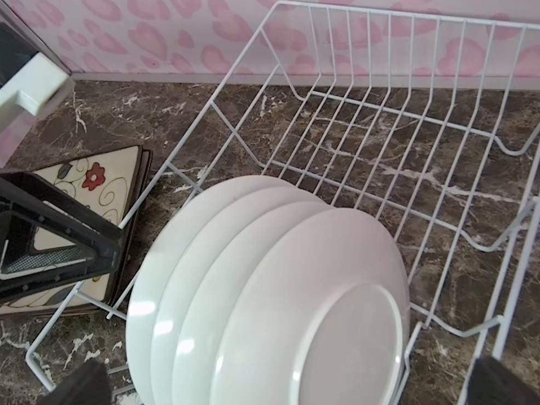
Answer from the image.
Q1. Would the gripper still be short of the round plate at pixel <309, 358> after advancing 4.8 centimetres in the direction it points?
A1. Yes.

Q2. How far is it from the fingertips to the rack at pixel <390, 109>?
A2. Approximately 42.4 centimetres.

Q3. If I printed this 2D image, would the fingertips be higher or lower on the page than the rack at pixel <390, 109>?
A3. Lower.

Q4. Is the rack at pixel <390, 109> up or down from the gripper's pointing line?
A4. Down.

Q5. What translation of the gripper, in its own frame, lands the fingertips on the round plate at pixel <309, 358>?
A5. Right: 1.3 centimetres; down: 10.0 centimetres; forward: 8.4 centimetres.

